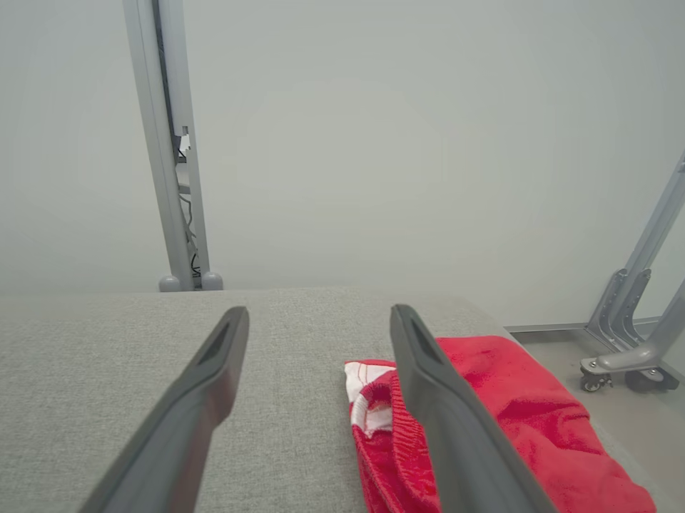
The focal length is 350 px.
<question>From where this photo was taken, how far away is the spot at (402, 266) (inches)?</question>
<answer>30 in.</answer>
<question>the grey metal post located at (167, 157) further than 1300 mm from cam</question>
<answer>No.</answer>
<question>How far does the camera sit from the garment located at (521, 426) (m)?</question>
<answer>0.20 m.</answer>
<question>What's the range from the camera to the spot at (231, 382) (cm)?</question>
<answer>8 cm.</answer>
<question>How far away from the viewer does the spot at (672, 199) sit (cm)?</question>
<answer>80 cm.</answer>
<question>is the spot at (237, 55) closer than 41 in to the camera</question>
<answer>Yes.</answer>
